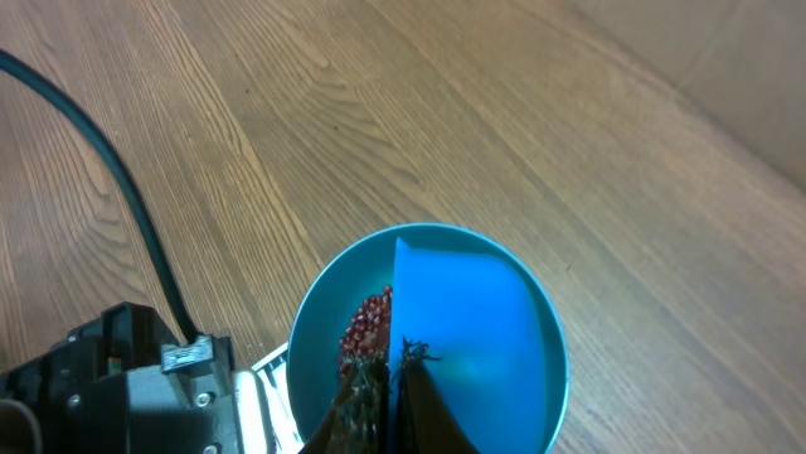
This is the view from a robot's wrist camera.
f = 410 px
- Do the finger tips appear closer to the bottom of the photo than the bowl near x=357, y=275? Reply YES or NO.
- YES
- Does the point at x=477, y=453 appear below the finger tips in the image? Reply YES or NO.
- YES
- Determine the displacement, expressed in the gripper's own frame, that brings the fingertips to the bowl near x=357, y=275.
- left 3.2 centimetres, then down 8.4 centimetres, then forward 18.1 centimetres
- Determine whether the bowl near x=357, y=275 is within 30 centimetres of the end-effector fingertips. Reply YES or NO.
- YES
